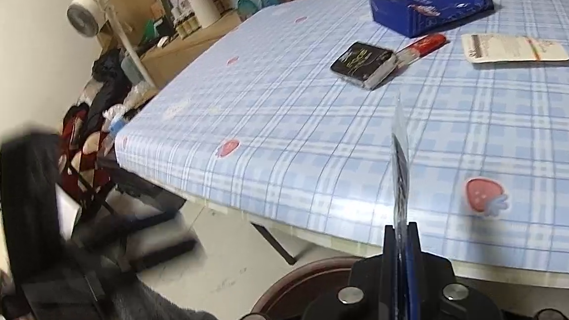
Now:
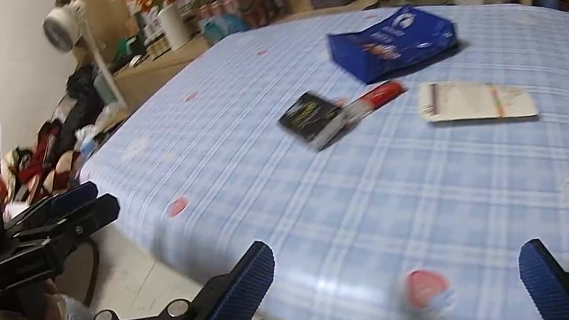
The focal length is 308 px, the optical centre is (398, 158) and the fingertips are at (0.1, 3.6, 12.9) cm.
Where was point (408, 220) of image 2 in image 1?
[462, 140]
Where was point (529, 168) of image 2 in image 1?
[566, 102]
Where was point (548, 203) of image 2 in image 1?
out of view
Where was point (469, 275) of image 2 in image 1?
[521, 183]
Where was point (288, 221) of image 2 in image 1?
[347, 147]
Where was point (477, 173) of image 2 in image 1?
[520, 104]
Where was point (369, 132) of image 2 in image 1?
[418, 74]
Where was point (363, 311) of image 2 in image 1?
[424, 218]
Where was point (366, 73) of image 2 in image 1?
[410, 28]
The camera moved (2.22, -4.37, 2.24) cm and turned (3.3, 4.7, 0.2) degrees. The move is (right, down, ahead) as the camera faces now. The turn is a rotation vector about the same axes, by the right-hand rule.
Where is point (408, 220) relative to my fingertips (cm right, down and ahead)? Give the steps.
Same point in image 1: (462, 140)
Lens distortion: small
With the camera's turn undone = (462, 140) rotated by (-3.3, -4.7, -0.2) degrees = (436, 158)
Disparity in y = 158 − 220 = -62 px
Pixels from centre = 158 − 158 = 0 px
Depth = (focal length × move down − pixels from centre × move ahead) / disparity = (308 × (-4.37) − 0 × 2.24) / (-62) = (-1345.96 − 0) / (-62) = -1345.96 / (-62) = 21.7 cm
Right of the camera = (x − centre x) × depth / focal length = (408 − 398) × 21.7 / 308 = 0.7 cm
Down from the camera = (y − centre y) × depth / focal length = (220 − 158) × 21.7 / 308 = 4.4 cm
From the fingertips = (right, down, depth) − fingertips = (0.7, 4.4, 21.7) − (0.1, 3.6, 12.9) = (0.6, 0.8, 8.8) cm
Would closing now pinch that exact spot? no
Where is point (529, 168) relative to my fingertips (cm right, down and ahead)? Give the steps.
Same point in image 1: (566, 102)
Lens distortion: too large to triangulate
Depth ≈ 22.7 cm
Right of the camera ≈ 10.4 cm
Down from the camera ≈ 0.8 cm
From the fingertips = (right, down, depth) − fingertips = (10.4, 0.8, 22.7) − (0.1, 3.6, 12.9) = (10.3, -2.8, 9.8) cm
Would closing now pinch that exact spot? no
